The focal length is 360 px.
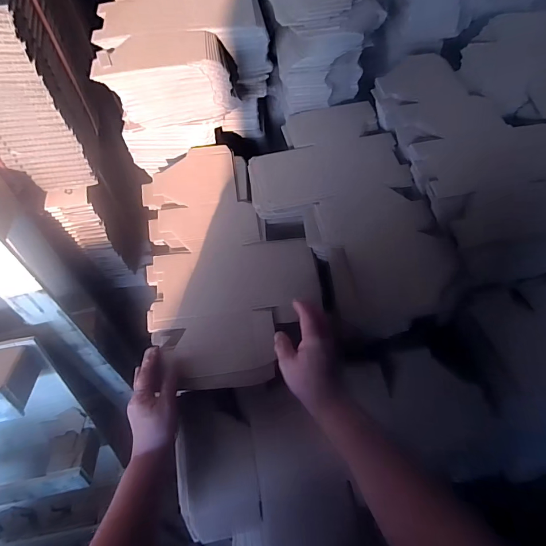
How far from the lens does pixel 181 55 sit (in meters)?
0.533

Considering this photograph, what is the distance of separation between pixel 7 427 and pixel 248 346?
0.781 m

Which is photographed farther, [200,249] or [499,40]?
[499,40]

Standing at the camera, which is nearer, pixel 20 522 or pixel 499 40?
pixel 499 40

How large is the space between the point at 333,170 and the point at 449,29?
442 millimetres

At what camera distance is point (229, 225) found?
623 millimetres

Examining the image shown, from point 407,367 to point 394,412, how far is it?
0.247 ft

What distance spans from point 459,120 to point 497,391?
451 mm

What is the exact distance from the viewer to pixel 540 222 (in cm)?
55.6

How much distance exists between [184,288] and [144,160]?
32.7 centimetres

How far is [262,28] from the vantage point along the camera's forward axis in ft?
1.950

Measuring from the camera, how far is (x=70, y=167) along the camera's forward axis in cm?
66.0

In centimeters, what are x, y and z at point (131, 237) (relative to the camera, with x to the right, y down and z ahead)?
(-36.9, -9.2, 92.8)

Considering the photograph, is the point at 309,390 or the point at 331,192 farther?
the point at 331,192

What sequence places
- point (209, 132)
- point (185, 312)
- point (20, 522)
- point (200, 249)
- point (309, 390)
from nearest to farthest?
point (309, 390) → point (185, 312) → point (200, 249) → point (209, 132) → point (20, 522)

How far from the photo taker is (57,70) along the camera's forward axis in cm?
58.6

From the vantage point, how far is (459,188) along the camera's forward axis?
55.9 cm

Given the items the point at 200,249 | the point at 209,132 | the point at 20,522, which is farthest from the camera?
the point at 20,522

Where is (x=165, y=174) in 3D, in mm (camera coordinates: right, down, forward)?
(-199, -183, 658)

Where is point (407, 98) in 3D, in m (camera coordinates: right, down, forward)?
(0.249, -0.324, 0.659)

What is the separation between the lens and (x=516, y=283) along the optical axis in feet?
1.841

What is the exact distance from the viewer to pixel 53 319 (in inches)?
29.57

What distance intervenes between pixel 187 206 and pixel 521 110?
65.2 centimetres
